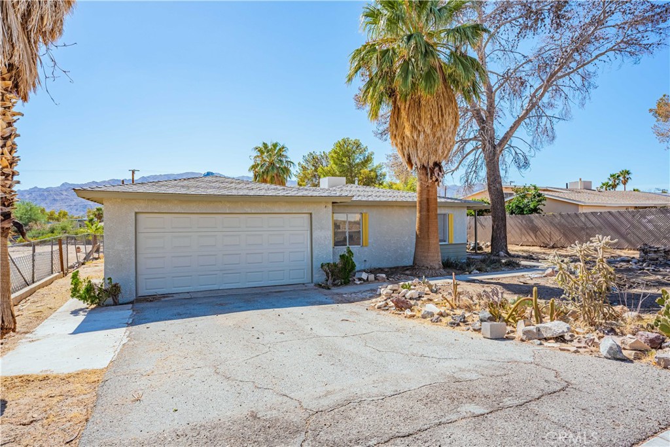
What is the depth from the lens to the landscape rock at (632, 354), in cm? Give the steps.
Edges: (623, 353), (644, 355)
Actual span parallel to the image plane ≈ 28.2 cm
Apparent span = √((644 − 623)² + (355 − 353)²) = 21 px
Focal length ≈ 380 px
Distance from the camera = focal length × actual span ÷ apparent span = 380 × 28.2 ÷ 21 = 510.3 cm
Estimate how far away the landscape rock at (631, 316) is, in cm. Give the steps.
Edges: (622, 315), (641, 315)
Actual span parallel to the image plane ≈ 31.5 cm
Apparent span = 641 − 622 = 19 px
Distance from the camera = focal length × actual span ÷ apparent span = 380 × 31.5 ÷ 19 = 630.0 cm
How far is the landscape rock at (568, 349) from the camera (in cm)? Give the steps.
Edges: (558, 348), (579, 351)
Actual span parallel to the image plane ≈ 30.2 cm
Apparent span = √((579 − 558)² + (351 − 348)²) = 21 px
Distance from the camera = focal length × actual span ÷ apparent span = 380 × 30.2 ÷ 21 = 546.5 cm
